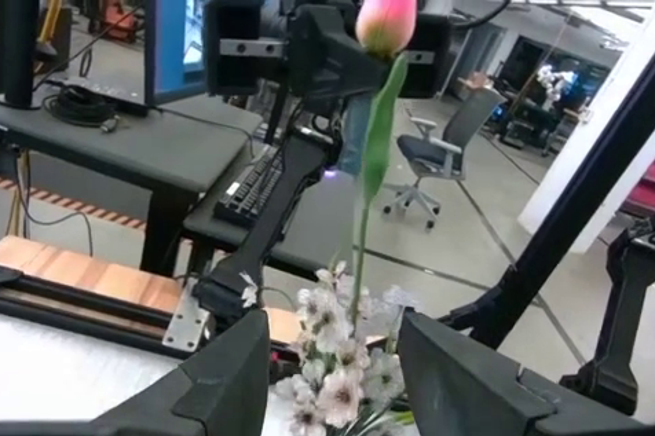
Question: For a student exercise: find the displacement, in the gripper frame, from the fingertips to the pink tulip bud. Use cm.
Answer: Right: 3.7 cm, up: 8.5 cm and forward: 17.7 cm.

